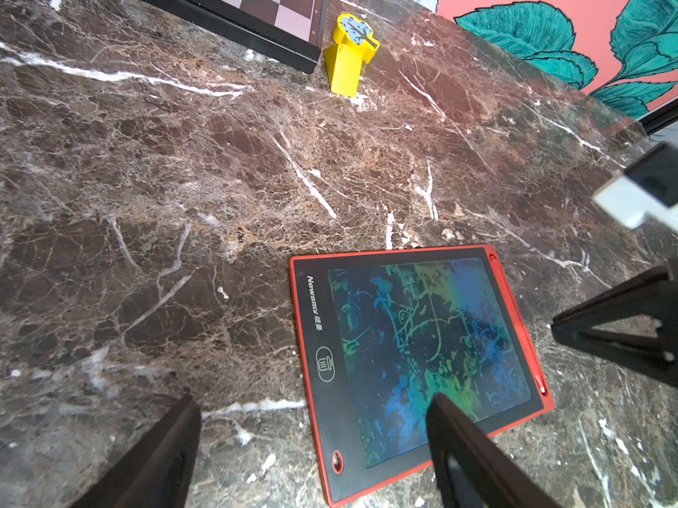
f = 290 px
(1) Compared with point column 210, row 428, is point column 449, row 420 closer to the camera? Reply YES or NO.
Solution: YES
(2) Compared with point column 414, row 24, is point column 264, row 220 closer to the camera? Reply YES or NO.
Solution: YES
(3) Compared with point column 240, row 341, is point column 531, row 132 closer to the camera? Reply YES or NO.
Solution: NO
